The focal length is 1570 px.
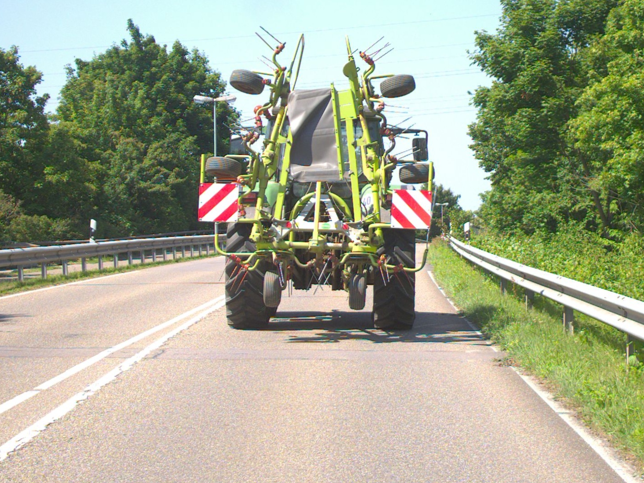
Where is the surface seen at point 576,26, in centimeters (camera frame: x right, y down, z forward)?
(667, -558, 4084)

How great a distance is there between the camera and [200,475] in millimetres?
8710

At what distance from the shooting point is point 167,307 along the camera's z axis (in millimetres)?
22984

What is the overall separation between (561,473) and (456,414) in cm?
244

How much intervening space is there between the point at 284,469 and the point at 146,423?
220cm

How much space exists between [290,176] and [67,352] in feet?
13.8

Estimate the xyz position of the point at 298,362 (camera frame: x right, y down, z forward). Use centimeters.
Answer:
(-22, 114, 1497)

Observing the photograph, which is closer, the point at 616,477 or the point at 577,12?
the point at 616,477

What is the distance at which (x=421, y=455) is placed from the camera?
31.1ft

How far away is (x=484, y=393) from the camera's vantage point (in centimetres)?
1260

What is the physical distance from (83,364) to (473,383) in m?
3.76

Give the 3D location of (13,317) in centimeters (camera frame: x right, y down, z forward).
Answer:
(-409, 100, 2080)

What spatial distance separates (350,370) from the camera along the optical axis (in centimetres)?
1431

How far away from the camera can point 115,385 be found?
42.9 feet

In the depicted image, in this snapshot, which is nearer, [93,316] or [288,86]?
[288,86]

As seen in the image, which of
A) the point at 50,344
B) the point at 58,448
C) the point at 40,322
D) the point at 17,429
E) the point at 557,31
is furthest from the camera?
the point at 557,31

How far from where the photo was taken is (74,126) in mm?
65267

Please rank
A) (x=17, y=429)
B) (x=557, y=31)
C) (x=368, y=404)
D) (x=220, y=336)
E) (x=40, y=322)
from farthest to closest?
(x=557, y=31)
(x=40, y=322)
(x=220, y=336)
(x=368, y=404)
(x=17, y=429)

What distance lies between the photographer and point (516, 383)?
1323cm

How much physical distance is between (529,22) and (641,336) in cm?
2922

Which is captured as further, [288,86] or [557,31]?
[557,31]

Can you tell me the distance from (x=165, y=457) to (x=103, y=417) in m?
1.71

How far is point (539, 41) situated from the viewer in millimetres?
41004
